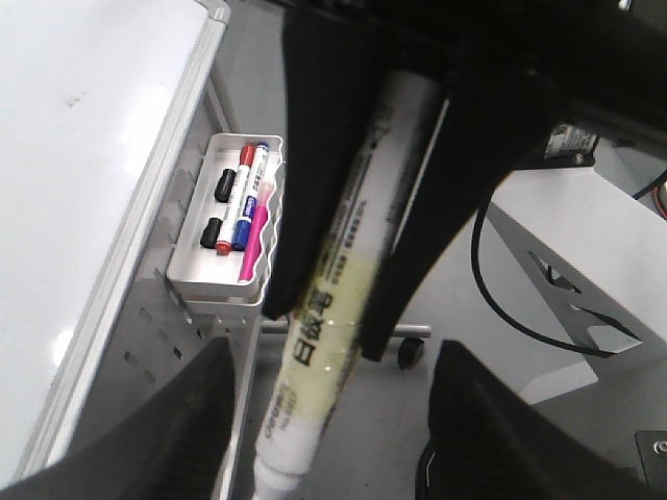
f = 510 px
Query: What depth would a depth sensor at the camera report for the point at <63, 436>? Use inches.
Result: 10.4 in
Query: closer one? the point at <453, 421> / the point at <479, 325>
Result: The point at <453, 421>
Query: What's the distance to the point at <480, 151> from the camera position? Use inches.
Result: 4.4 in
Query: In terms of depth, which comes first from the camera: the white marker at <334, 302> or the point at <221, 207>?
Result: The white marker at <334, 302>
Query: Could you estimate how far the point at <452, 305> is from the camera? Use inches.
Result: 48.8 in
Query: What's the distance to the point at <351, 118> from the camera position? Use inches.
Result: 4.5 in
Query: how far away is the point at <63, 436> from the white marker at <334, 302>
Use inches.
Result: 8.6 in
